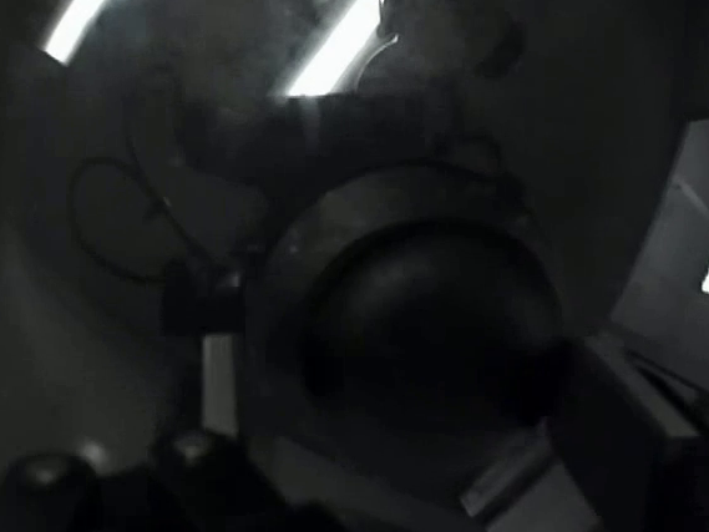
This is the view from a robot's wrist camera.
Q: How far is the surface at x=295, y=25 from where the picture was taken? Tell me briefly.
A: I'd estimate 271 mm.
Q: Estimate the distance from the camera to the surface at x=410, y=86. Tell me briefly.
A: Estimated at 278 mm.
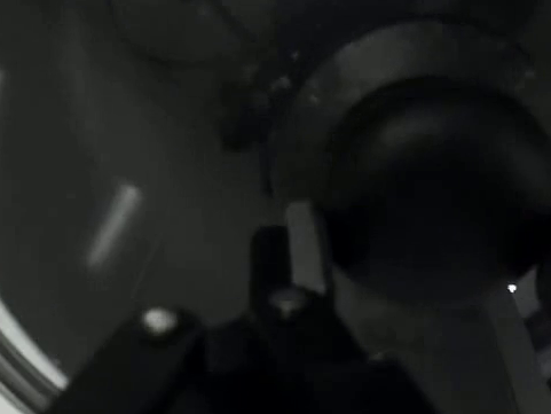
Q: How far is the surface at x=86, y=381 from where the picture was taken? Tell me briefly.
A: I'd estimate 109 mm.
Q: Estimate the distance from the camera to the surface at x=406, y=278. Tell me briefly.
A: Estimated at 166 mm.
